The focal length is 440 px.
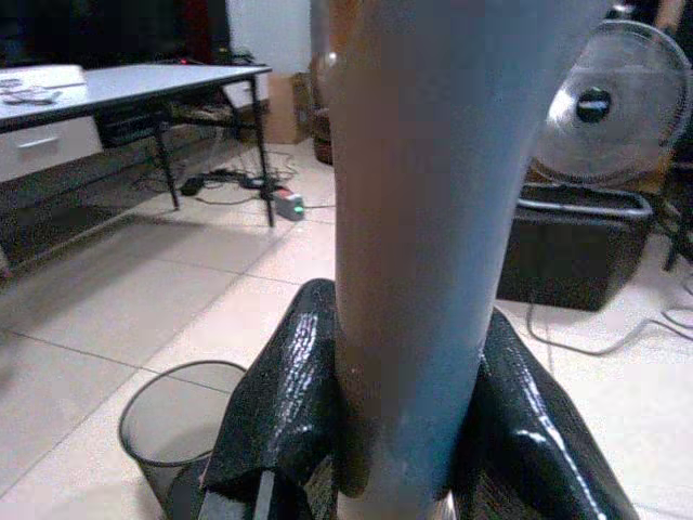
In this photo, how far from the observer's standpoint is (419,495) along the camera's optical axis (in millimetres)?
68

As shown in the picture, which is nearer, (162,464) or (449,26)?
(449,26)

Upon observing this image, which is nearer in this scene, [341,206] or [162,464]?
[341,206]

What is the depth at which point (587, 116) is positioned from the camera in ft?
3.832

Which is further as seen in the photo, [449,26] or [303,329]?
[303,329]

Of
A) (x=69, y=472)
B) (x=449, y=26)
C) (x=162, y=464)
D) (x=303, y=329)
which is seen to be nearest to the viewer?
(x=449, y=26)

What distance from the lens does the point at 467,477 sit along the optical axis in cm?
6.4

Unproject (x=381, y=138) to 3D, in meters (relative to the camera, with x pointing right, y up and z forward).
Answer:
(0.004, 0.015, 0.053)

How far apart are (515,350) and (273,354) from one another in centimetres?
3.6

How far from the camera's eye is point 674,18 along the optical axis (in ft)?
3.964

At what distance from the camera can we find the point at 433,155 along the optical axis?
0.051 metres

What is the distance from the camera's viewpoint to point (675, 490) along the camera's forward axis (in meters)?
0.855

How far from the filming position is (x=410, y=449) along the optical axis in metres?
0.061

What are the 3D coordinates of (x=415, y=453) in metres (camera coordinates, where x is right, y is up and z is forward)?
(0.009, -0.027, 0.062)

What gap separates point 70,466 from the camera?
0.930 metres

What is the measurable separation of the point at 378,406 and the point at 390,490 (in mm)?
18

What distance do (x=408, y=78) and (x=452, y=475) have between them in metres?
0.057

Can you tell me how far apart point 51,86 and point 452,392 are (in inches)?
59.61

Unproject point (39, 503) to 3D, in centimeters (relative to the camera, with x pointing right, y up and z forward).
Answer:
(-60.9, -47.4, 87.3)

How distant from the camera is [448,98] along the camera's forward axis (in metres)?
0.048

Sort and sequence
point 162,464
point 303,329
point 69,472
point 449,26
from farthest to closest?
point 69,472, point 162,464, point 303,329, point 449,26

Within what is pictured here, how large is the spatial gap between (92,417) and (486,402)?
1197 mm
